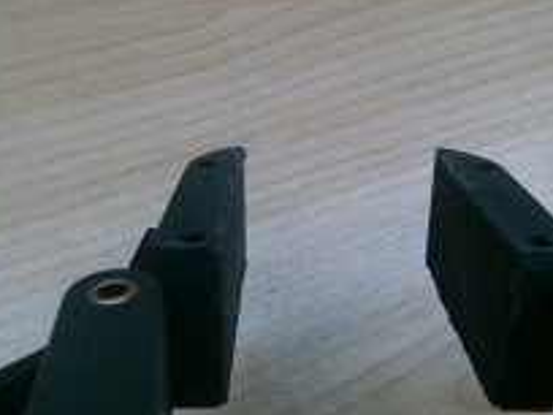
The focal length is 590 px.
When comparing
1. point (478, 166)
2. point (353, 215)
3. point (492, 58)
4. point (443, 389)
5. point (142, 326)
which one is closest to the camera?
point (142, 326)

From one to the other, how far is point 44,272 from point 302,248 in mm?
60

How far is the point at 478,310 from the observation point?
84mm

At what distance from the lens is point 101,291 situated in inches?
2.85

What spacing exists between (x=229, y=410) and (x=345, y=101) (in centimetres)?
9.0

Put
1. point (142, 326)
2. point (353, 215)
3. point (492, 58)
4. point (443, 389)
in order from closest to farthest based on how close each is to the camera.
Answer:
point (142, 326) → point (443, 389) → point (353, 215) → point (492, 58)

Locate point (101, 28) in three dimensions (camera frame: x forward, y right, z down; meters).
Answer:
(0.183, -0.055, -0.057)

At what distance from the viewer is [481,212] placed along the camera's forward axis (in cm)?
8.2

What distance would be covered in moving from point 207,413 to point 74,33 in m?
0.123

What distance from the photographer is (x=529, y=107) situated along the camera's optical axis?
16.8 cm

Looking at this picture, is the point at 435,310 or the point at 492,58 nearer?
the point at 435,310

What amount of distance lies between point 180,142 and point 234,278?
0.079 meters

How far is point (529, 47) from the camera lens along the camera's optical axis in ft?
0.597

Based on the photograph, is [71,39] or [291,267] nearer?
[291,267]

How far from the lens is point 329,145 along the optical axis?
0.159 m

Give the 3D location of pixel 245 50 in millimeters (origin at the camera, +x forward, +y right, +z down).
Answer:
(179, -10, -49)

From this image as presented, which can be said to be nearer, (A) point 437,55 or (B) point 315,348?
(B) point 315,348

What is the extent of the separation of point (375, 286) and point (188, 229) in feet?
0.229

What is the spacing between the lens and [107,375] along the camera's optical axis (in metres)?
0.058

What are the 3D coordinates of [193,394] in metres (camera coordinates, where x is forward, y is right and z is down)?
(0.082, -0.011, 0.025)

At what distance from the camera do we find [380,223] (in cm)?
14.6

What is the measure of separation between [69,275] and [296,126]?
0.231ft

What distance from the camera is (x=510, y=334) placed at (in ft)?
0.246
